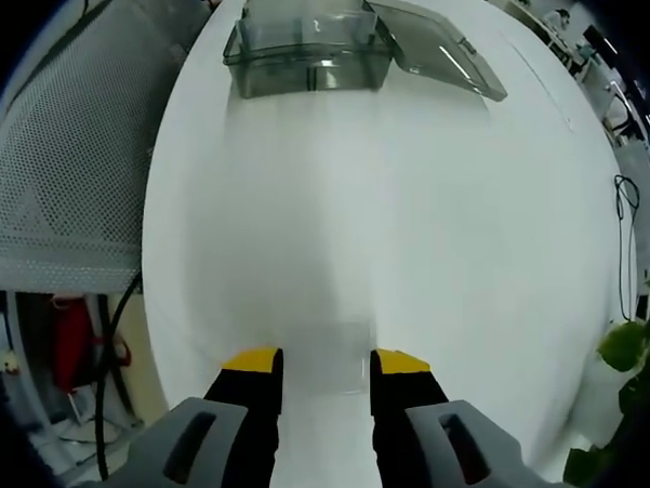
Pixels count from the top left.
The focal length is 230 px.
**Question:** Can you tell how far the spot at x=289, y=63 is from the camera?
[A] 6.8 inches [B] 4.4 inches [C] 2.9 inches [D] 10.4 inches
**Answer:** [B]

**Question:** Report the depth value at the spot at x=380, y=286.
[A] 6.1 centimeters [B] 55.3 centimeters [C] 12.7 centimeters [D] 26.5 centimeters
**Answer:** [C]

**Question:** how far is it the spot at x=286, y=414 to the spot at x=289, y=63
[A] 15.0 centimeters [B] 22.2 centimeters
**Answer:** [B]

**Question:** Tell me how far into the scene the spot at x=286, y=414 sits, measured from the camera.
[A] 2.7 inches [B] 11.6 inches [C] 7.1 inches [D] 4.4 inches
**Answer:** [D]

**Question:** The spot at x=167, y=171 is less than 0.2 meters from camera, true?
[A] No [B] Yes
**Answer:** [B]

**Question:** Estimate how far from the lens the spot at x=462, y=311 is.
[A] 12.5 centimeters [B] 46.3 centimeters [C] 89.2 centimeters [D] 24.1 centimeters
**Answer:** [A]

